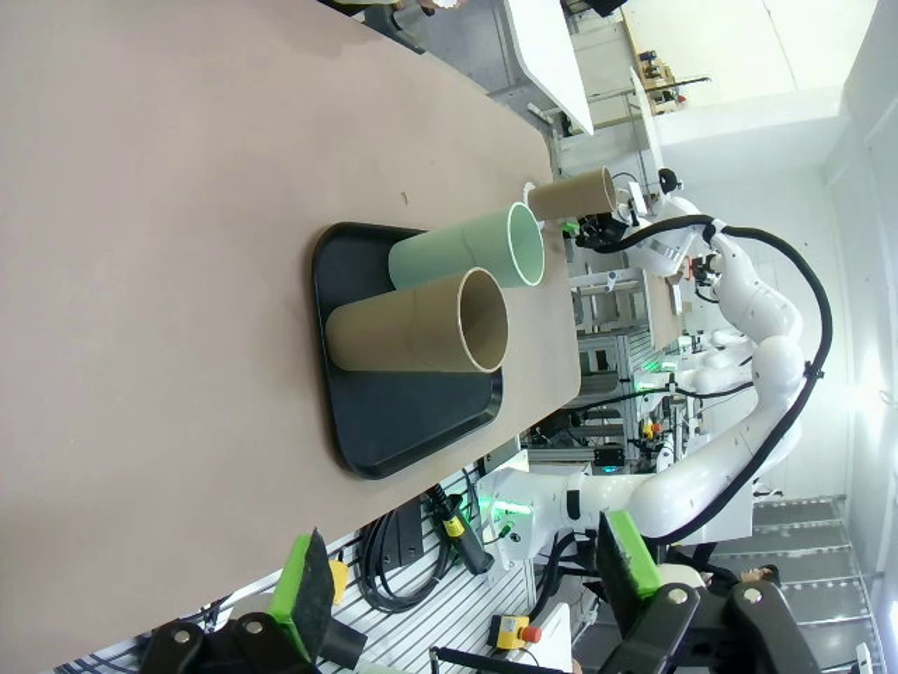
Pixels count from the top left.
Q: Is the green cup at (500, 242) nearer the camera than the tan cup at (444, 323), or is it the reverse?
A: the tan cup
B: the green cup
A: A
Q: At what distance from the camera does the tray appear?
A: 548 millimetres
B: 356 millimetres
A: A
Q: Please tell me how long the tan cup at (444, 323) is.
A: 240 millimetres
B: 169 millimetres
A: B
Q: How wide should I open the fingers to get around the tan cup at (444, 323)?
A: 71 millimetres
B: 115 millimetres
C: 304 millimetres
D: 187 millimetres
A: A
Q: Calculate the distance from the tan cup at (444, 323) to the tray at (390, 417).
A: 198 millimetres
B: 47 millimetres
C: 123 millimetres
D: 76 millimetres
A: A
